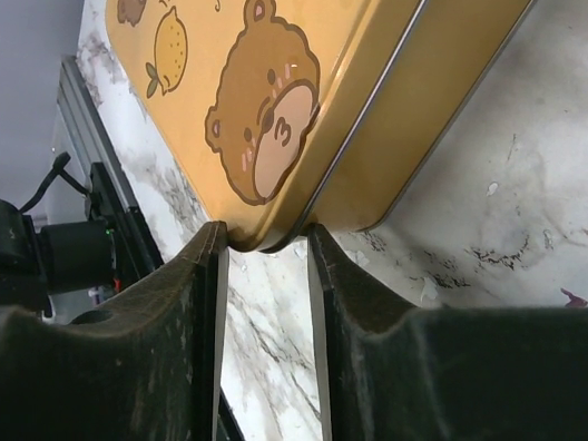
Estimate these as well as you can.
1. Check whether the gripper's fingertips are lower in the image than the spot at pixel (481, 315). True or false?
False.
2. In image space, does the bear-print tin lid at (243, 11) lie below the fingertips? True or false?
False.
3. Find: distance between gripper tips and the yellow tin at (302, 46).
The distance from the fingertips to the yellow tin at (302, 46) is 6.5 cm.
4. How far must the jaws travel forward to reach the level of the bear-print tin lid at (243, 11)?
The bear-print tin lid at (243, 11) lies ahead of the gripper tips, along the gripper axis, by 4.4 cm.
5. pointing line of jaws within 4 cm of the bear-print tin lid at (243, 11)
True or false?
false
